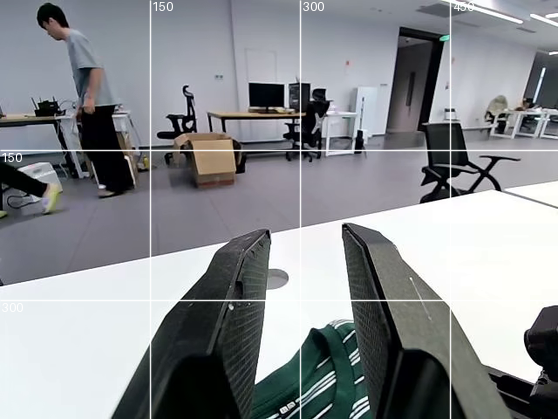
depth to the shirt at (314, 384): 25.4 centimeters
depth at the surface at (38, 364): 28.6 centimeters
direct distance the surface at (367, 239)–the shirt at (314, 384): 23.0 centimeters
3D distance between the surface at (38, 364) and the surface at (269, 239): 35.6 centimeters
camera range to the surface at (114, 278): 41.9 centimeters
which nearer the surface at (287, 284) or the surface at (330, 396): the surface at (330, 396)
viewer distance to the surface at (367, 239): 7.9 centimeters
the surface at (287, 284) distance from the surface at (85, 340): 26.6 centimeters
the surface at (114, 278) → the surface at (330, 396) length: 36.7 centimeters
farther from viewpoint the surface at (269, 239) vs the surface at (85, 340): the surface at (85, 340)
